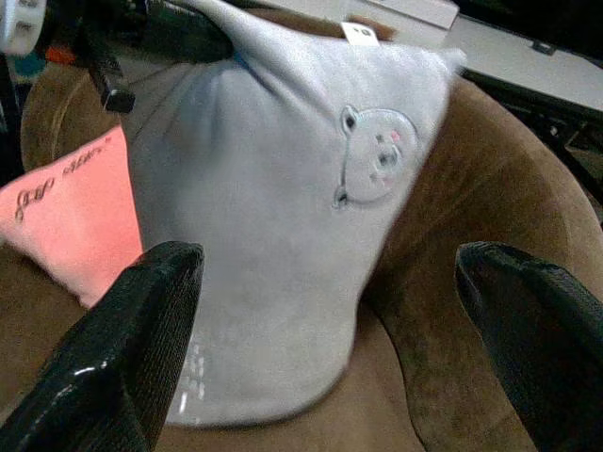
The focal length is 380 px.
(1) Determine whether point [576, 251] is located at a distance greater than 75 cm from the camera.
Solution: no
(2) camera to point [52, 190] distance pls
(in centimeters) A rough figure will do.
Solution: The depth is 47 cm.
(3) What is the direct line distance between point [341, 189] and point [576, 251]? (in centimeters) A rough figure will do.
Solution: About 31 cm, straight-line.
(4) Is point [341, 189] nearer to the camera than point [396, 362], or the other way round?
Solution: It's point [341, 189].
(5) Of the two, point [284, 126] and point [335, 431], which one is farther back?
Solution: Looks like point [335, 431].
